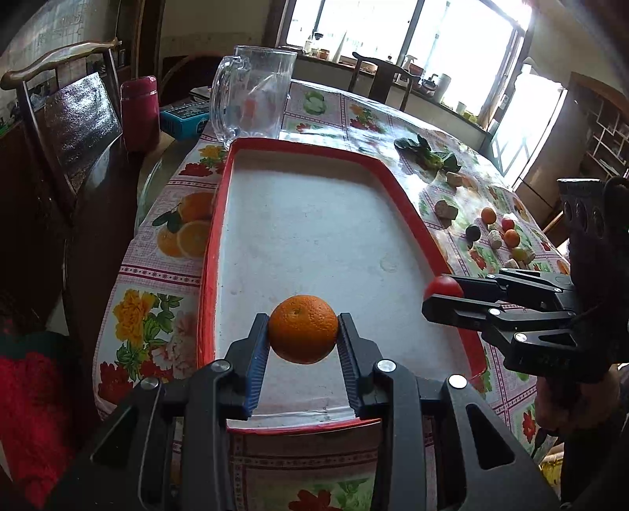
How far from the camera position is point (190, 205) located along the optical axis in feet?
0.728

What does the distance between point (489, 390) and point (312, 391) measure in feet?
0.595

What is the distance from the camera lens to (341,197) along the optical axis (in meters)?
0.279

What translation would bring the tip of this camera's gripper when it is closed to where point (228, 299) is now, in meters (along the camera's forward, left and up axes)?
(0.037, 0.053, 0.004)

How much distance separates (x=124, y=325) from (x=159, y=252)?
69 mm

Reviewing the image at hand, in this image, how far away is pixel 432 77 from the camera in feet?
4.004

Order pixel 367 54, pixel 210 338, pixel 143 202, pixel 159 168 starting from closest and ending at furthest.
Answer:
pixel 210 338, pixel 143 202, pixel 159 168, pixel 367 54

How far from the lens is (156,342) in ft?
0.449

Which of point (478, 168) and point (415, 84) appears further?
point (415, 84)

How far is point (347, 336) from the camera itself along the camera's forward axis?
0.101 m

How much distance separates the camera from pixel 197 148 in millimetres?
297

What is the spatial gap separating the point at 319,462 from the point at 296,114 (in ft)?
1.624

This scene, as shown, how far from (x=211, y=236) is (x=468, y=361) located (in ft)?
0.759

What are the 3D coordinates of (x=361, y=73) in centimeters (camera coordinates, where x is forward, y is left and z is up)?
(119.8, -38.0, 118.7)

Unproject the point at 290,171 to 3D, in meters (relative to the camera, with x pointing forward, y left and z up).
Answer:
(0.286, 0.014, 0.106)

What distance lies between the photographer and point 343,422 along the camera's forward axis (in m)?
0.108

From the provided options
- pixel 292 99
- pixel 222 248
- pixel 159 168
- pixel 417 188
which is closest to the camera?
pixel 222 248

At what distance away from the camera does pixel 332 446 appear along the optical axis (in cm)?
11.7

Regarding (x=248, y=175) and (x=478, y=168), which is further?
(x=478, y=168)

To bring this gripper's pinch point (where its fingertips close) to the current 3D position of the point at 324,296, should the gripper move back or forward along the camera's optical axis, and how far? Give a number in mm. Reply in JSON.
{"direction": "forward", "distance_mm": 58}

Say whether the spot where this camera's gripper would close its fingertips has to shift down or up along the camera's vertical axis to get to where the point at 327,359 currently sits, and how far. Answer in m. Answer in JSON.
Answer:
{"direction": "down", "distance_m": 0.035}

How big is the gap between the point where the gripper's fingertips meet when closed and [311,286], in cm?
6.3

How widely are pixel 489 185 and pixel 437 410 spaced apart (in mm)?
662

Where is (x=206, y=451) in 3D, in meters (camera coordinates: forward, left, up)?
(0.042, 0.024, -0.049)

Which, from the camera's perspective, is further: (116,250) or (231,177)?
(231,177)

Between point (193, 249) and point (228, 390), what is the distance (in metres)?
0.147

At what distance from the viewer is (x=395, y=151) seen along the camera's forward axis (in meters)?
0.433
